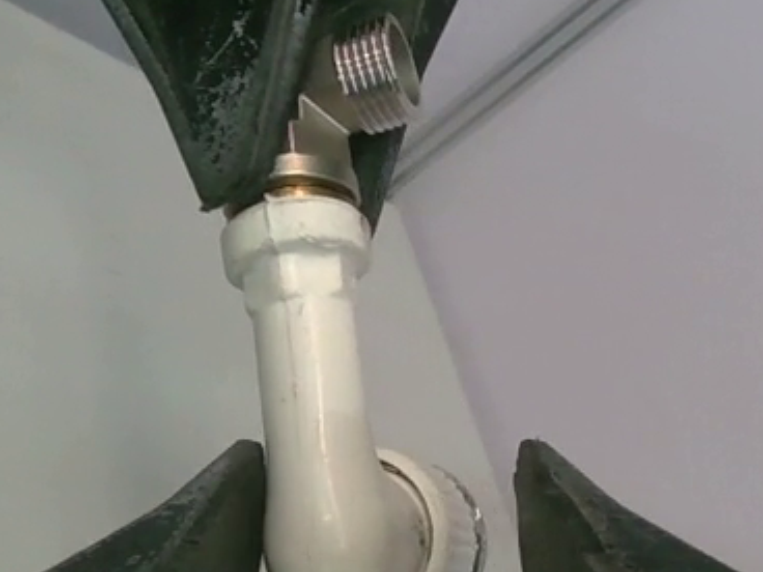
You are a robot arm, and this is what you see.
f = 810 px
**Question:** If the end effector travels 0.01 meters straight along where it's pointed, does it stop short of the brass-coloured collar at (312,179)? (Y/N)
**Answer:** Y

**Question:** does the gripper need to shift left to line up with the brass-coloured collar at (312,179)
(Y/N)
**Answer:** Y

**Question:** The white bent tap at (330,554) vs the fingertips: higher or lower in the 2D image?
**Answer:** lower

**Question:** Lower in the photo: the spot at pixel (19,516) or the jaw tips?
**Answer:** the spot at pixel (19,516)

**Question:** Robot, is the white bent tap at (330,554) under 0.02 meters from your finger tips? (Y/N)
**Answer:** N

